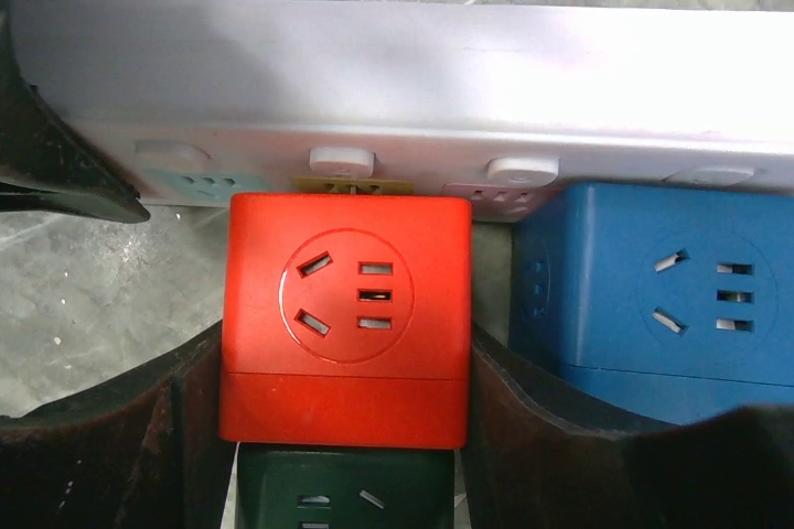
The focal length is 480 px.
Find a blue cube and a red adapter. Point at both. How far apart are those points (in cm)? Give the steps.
Blue cube: pixel (671, 289), depth ≈ 10.8 cm
Red adapter: pixel (345, 341), depth ≈ 11.0 cm
Difference in the image plane ≈ 7.5 cm
Depth difference = 11.0 - 10.8 = 0.2 cm
Straight-line distance = √(difference in the image plane² + depth difference²) = √(7.5² + 0.2²) = 7.5 cm
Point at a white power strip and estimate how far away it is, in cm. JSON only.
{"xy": [657, 96], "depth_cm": 9.4}
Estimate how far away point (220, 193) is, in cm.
13.7
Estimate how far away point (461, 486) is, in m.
0.17
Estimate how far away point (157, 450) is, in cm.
8.1
